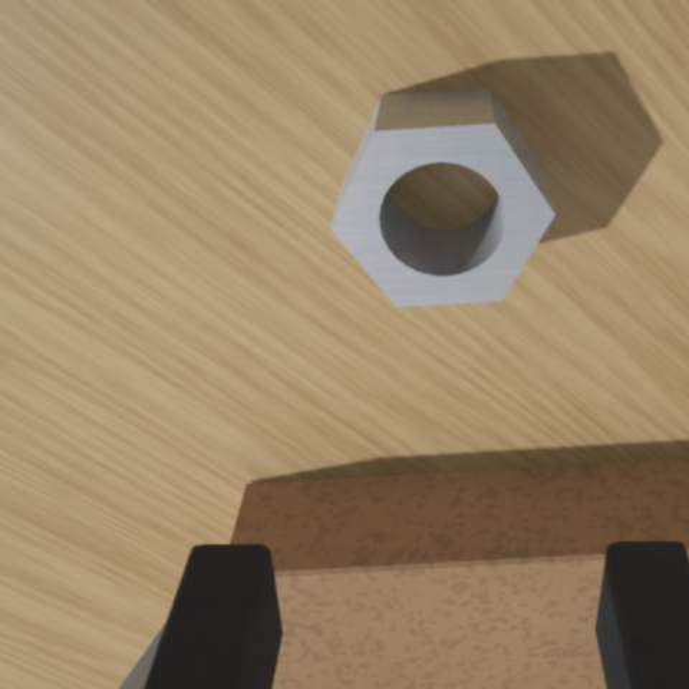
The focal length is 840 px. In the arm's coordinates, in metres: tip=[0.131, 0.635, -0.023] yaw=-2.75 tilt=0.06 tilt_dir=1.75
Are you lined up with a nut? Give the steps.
Nut: at (431, 253)
Where the gripper would land: (444, 272)
Offset right in the image ≈ -0.002 m
Offset up in the image ≈ 0.009 m
Image right, in the arm's axes = (cos(yaw), sin(yaw)) = (cos(-2.75), sin(-2.75)) = (-0.924, -0.382)
Image up, in the arm's axes = (-sin(yaw), cos(yaw)) = (0.382, -0.924)
Move = offset right × image right + offset up × image up = -0.002 × (-0.924, -0.382) + 0.009 × (0.382, -0.924) = (0.005, -0.008) m
Target = tip + move = (0.131, 0.635) + (0.005, -0.008) = (0.136, 0.627) m
Length of the move = √(0.005² + (-0.008)²) = 0.009 m
Lined up (within 0.02 m)? 0.009 < 0.02, so yes
